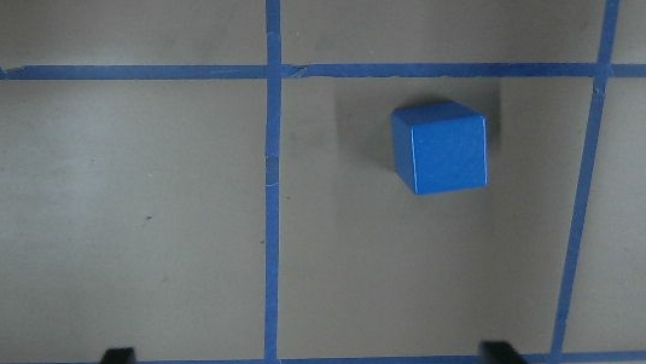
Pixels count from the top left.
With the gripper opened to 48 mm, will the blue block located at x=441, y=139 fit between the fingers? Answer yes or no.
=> no
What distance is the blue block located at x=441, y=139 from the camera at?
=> approx. 36.2 cm
